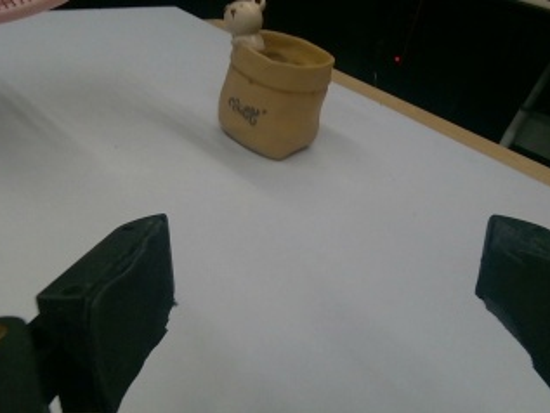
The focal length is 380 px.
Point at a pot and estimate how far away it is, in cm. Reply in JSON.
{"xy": [273, 96], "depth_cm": 26.8}
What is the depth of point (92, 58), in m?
0.394
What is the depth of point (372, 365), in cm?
17.5
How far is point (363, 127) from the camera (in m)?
0.379
